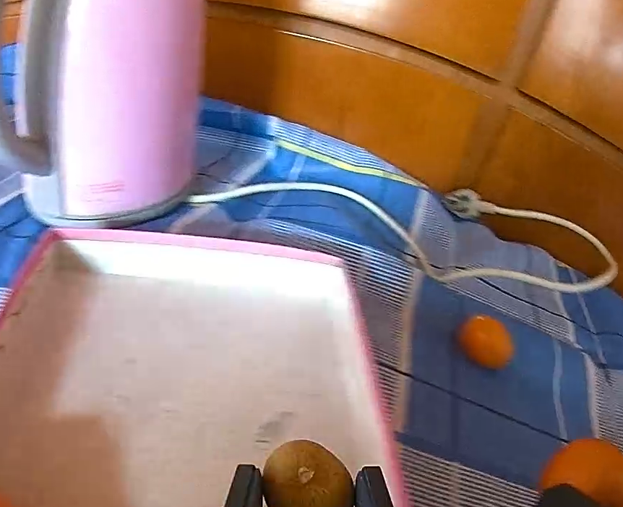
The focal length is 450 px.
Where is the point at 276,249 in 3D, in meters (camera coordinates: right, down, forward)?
(-0.021, -0.003, 0.270)

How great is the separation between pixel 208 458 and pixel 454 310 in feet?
0.68

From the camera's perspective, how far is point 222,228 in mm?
325

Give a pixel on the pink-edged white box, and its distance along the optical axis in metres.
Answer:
[195, 262], 0.264 metres

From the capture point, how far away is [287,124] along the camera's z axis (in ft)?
1.46

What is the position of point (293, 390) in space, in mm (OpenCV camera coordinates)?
(-9, 69, 219)

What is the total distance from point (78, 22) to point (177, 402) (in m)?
0.23

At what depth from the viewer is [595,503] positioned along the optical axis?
101 mm

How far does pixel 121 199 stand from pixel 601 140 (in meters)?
0.47

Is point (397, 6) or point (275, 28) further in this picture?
point (275, 28)

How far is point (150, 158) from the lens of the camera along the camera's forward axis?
29.2 cm

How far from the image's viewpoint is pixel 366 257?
32.8 cm

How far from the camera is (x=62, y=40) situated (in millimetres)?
215

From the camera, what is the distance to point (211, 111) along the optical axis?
0.44 metres

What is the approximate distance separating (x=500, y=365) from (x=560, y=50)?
1.083 ft

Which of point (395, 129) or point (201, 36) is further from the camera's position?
point (395, 129)

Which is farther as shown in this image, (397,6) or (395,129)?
(395,129)

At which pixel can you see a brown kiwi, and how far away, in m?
(306, 487), 0.103 m

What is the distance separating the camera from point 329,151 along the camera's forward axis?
1.504 feet

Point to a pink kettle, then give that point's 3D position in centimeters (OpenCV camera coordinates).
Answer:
(109, 61), at (-12.0, -12.6, 23.8)
